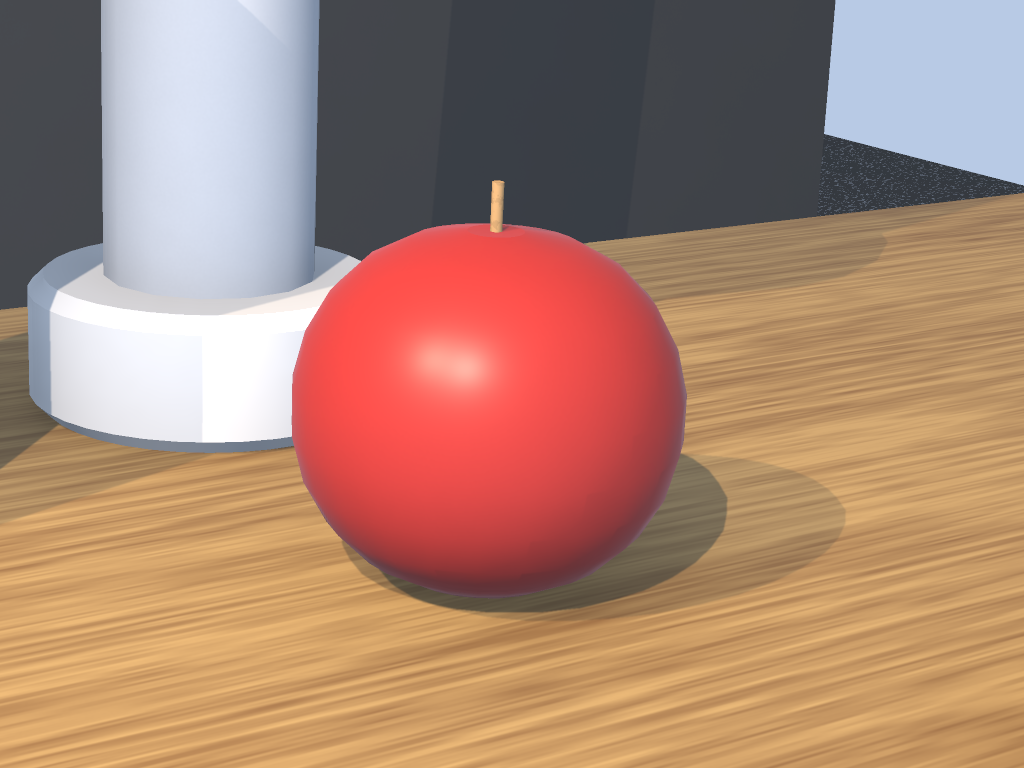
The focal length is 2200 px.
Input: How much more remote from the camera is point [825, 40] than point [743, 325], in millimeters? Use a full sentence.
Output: The extra depth of point [825, 40] over point [743, 325] is 360 mm.
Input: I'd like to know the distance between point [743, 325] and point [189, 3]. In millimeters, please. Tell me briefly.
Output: Straight-line distance, point [743, 325] to point [189, 3]: 227 mm.
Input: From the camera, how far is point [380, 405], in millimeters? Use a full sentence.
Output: Relative to the camera, point [380, 405] sits at a depth of 424 mm.
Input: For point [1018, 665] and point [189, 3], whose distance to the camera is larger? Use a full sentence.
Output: Of point [1018, 665] and point [189, 3], the one farther from the camera is point [189, 3].
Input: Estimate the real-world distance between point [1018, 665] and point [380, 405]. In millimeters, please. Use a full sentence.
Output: Going straight from point [1018, 665] to point [380, 405] covers 137 mm.
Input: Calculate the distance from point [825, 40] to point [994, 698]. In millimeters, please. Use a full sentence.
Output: The 3D distance between point [825, 40] and point [994, 698] comes to 658 mm.
